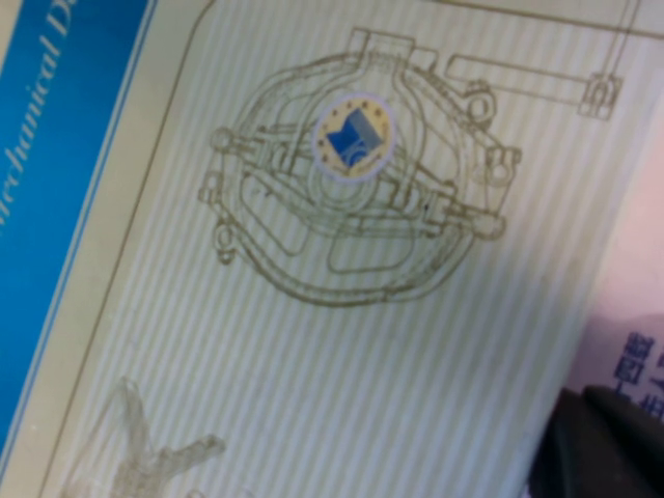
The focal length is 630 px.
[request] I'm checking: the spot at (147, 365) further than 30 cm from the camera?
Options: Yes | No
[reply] No
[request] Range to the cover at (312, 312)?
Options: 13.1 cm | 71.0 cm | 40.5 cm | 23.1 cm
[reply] 13.1 cm
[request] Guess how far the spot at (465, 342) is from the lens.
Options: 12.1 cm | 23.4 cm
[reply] 12.1 cm
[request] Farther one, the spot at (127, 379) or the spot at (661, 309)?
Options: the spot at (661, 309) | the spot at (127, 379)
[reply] the spot at (127, 379)
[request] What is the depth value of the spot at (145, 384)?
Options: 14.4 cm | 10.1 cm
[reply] 14.4 cm
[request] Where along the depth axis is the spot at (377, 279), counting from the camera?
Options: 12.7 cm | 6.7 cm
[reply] 12.7 cm
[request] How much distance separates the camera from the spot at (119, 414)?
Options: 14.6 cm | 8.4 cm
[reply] 14.6 cm
